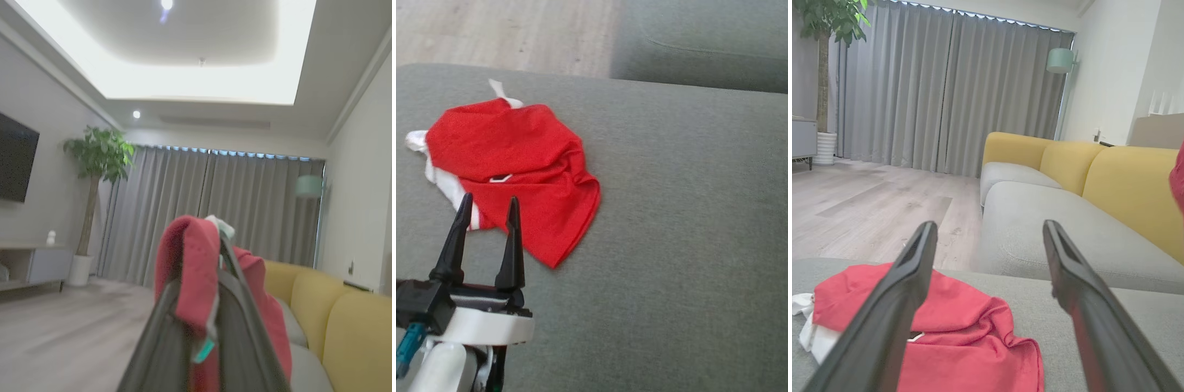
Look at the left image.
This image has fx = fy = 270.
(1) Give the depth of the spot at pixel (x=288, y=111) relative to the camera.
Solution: The spot at pixel (x=288, y=111) is at a depth of 300.2cm.
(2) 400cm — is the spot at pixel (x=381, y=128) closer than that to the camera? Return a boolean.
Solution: true
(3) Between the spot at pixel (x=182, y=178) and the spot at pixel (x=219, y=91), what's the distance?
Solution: A string stretched from the spot at pixel (x=182, y=178) to the spot at pixel (x=219, y=91) would measure 130.2cm.
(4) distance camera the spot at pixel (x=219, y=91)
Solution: The spot at pixel (x=219, y=91) has a depth from the camera of 294.0cm.
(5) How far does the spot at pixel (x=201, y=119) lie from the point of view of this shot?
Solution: In camera coordinates, the spot at pixel (x=201, y=119) has a depth of 360.8cm.
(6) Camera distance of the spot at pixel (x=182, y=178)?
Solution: Relative to the camera, the spot at pixel (x=182, y=178) sits at a depth of 380.7cm.
